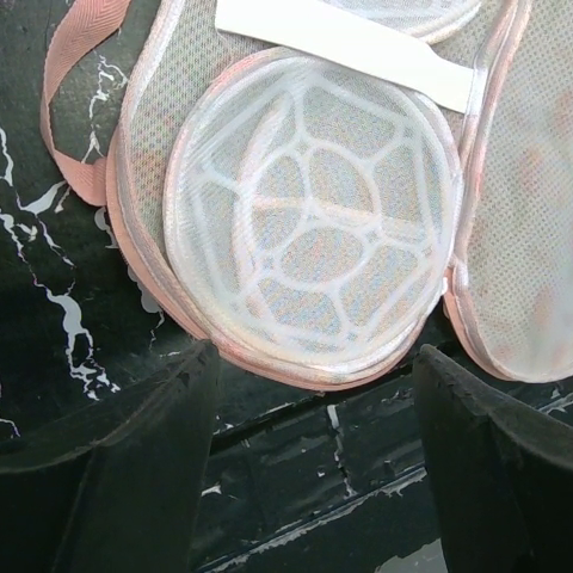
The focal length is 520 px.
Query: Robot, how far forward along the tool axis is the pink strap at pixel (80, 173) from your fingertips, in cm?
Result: ~9.3 centimeters
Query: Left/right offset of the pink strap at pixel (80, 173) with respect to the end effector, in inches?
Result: 3.9 inches to the left
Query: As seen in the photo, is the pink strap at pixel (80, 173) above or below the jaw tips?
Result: above
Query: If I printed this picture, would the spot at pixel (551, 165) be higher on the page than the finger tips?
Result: yes
